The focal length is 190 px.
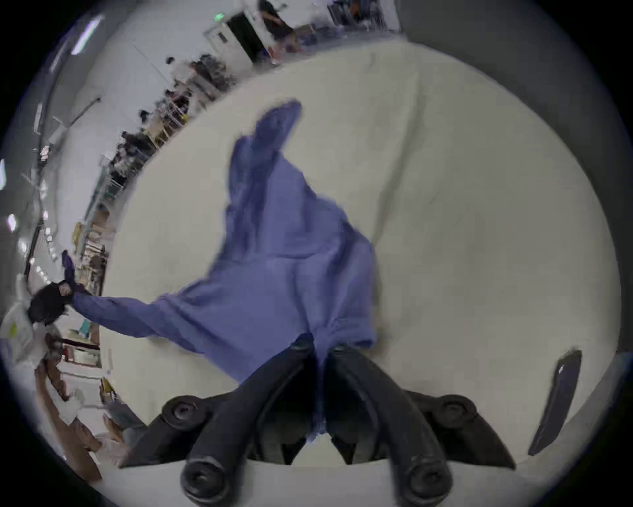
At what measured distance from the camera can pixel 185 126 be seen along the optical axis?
2.612 ft

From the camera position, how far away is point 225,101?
0.659 metres

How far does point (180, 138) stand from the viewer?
2.346 feet

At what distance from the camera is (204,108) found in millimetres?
2899

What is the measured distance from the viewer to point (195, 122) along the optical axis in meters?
0.724
